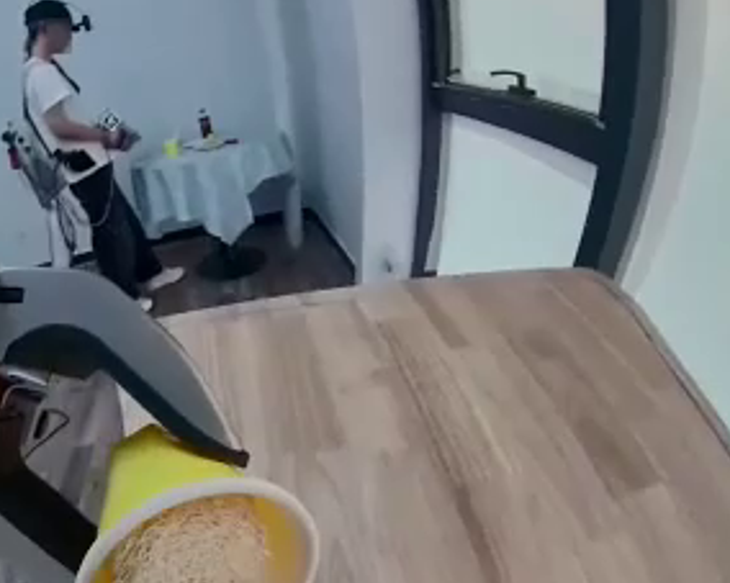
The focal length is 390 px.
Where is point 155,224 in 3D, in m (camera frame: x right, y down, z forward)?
(-0.940, -0.361, 1.685)

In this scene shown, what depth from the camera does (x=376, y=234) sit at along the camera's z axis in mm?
1781

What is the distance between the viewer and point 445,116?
1576 millimetres

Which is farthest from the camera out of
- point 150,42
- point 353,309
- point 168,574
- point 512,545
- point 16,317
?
point 150,42

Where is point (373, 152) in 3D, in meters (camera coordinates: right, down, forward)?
(0.053, -0.534, 1.611)

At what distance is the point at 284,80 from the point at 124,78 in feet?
2.816

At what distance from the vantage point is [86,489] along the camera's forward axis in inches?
33.42

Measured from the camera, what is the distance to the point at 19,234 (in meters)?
1.869

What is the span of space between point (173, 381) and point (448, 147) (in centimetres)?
166.2

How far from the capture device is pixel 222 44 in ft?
6.369

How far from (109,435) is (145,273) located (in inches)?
41.59

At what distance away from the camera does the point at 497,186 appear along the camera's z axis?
138.4 centimetres

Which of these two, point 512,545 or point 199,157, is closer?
point 512,545

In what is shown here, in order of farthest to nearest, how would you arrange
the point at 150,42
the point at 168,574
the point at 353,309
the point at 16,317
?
1. the point at 150,42
2. the point at 353,309
3. the point at 16,317
4. the point at 168,574

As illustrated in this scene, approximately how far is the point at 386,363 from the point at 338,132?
5.243 ft

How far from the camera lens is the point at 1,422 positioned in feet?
0.308

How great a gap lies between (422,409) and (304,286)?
1.619m

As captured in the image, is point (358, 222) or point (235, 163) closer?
point (235, 163)

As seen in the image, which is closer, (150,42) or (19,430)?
(19,430)

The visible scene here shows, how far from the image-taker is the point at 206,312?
0.524 m

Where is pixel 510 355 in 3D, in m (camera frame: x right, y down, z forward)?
(0.171, 0.068, 0.483)

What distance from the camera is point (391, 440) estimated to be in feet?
1.179

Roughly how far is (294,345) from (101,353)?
36.4 cm
